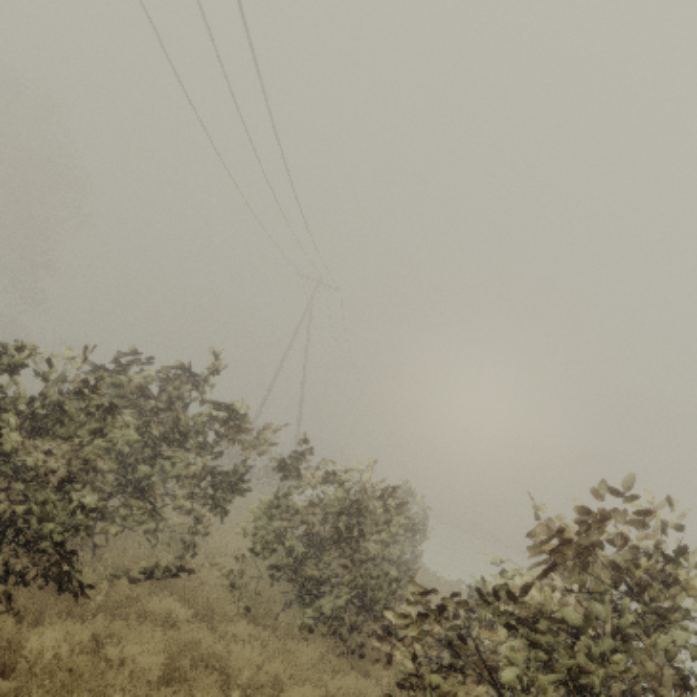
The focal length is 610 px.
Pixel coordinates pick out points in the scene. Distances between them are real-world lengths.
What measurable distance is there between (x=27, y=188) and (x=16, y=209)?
2.03m

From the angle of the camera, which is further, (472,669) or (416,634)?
(416,634)

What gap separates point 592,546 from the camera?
16.9ft

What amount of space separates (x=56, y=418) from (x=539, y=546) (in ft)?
19.3

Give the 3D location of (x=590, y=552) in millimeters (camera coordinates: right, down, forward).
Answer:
(2046, 1743, 4826)

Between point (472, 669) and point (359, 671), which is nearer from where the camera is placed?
point (472, 669)

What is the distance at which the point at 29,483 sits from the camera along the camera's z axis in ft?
24.0

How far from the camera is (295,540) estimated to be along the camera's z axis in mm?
9291

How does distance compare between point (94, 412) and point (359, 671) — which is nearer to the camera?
point (94, 412)

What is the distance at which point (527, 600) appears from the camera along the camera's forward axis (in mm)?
5315

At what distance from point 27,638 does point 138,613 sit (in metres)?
2.31

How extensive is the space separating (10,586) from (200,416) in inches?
151

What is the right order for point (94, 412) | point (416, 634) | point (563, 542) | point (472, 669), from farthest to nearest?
1. point (94, 412)
2. point (416, 634)
3. point (472, 669)
4. point (563, 542)

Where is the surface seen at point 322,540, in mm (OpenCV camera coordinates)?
(-391, 3202, 9669)

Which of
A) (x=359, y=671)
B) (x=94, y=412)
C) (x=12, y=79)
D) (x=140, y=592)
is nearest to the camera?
(x=94, y=412)

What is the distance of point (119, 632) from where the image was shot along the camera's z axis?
6.74 m

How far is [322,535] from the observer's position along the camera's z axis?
989 centimetres

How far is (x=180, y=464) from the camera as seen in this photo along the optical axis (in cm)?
903
